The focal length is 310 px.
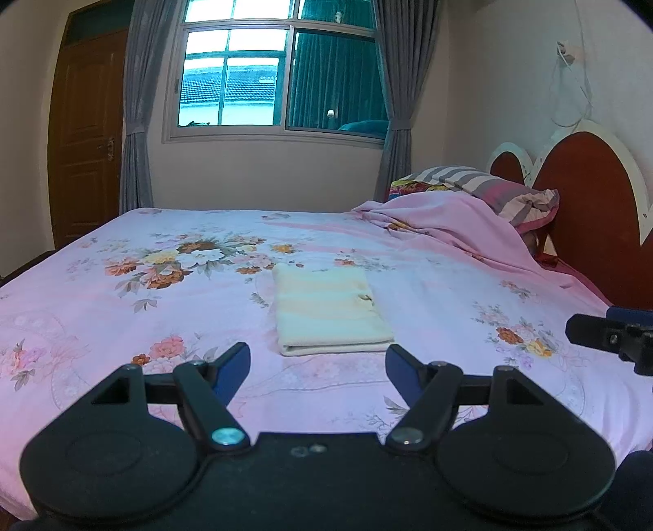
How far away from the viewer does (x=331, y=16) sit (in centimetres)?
170.7

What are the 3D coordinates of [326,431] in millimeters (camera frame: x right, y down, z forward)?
(9, 172, 309)

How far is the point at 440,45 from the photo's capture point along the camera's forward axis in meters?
1.738

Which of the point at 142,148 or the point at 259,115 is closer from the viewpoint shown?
the point at 142,148

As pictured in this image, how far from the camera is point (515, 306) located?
2.122 ft

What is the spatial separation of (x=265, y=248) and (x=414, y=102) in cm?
176.9

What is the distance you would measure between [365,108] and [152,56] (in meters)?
1.639

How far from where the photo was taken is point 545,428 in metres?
0.052

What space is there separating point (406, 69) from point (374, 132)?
1.877 feet

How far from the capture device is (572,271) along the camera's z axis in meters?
0.880

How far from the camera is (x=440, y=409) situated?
0.228 feet

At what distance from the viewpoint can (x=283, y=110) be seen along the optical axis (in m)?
1.942

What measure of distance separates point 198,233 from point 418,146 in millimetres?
1781

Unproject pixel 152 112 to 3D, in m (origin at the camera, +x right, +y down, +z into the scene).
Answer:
(-1.210, -1.193, 1.721)

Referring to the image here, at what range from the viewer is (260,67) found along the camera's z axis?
1835mm

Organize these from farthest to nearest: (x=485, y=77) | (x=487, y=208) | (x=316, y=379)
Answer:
1. (x=485, y=77)
2. (x=487, y=208)
3. (x=316, y=379)

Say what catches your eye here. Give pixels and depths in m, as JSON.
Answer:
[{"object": "pale yellow folded cloth", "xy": [328, 313], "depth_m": 0.529}, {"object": "pink floral bed", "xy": [122, 311], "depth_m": 0.490}]

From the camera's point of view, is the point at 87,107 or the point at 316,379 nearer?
the point at 316,379
